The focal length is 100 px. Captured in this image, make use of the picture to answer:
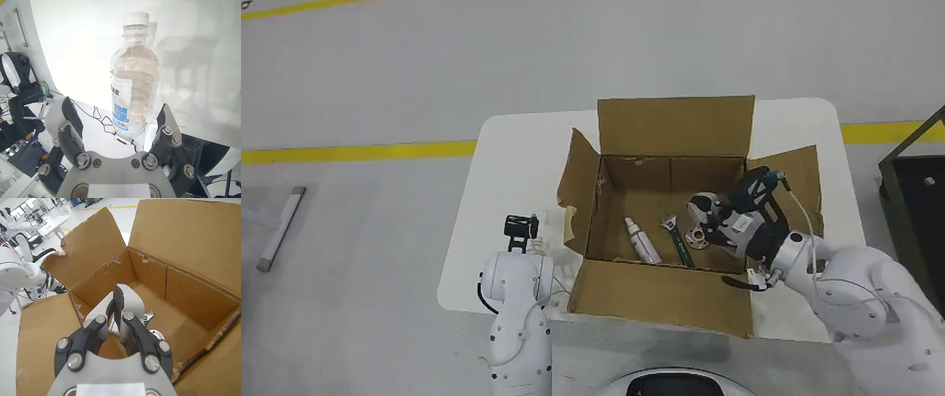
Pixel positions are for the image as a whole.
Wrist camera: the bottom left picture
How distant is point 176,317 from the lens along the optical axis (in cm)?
30.9

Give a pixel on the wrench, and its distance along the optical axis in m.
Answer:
(148,316), 0.332 m

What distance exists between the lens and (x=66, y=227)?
3.31 m

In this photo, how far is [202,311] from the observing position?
23.4 centimetres

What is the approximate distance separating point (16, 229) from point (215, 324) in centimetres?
205.3

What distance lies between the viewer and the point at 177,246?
0.20 metres

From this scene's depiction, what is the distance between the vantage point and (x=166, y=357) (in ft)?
0.22

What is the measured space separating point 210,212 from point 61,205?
7.13m

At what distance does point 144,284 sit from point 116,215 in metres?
2.86

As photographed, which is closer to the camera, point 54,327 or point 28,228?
point 54,327

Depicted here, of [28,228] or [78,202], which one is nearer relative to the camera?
[28,228]

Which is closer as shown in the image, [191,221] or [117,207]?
[191,221]

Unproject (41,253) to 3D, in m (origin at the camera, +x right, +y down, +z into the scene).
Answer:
(-1.527, -0.840, 1.804)

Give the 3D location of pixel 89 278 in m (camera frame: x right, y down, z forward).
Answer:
(-0.096, -0.056, 0.303)

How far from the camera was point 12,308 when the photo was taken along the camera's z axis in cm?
175.4

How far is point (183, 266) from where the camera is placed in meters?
0.20

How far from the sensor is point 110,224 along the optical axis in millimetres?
258

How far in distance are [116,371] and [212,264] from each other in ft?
0.69
